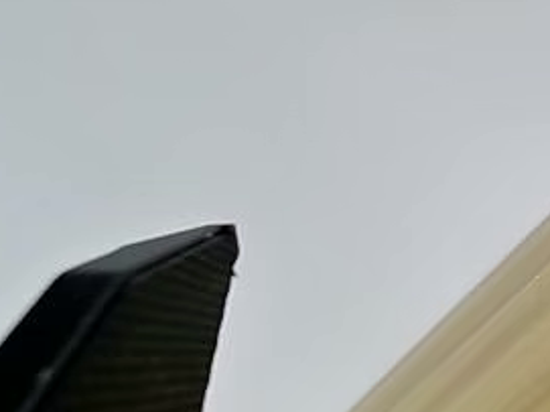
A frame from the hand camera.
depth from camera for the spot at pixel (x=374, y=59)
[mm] Around 573 mm.
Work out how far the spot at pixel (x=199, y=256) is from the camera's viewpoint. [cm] I'd say 9.1 cm.
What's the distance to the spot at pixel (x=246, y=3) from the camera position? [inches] 23.5 in.
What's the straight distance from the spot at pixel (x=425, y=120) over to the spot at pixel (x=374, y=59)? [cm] roughly 7.6 cm
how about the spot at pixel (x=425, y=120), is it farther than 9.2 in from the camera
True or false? true
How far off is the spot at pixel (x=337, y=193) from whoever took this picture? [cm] That's 62.1 cm.
